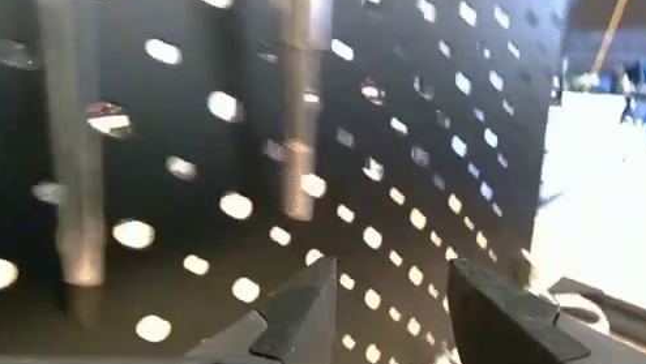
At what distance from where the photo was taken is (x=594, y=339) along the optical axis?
60mm

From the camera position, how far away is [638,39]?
11.865 feet

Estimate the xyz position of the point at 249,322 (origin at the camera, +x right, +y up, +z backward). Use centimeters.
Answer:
(-1.2, -2.3, -7.0)

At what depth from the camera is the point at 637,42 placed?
3619 mm

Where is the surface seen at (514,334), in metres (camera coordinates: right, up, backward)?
(0.032, -0.025, -0.067)

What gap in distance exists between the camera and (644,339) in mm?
493

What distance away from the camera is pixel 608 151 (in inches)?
144.67

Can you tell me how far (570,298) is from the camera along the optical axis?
22.86 inches

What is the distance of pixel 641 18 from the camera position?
358.9 centimetres

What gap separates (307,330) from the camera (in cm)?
6.9

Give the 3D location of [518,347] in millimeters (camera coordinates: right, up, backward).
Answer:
(32, -27, -65)

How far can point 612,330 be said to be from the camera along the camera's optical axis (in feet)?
1.69

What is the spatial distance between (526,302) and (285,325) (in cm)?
4.4

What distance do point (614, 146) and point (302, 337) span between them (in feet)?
14.64
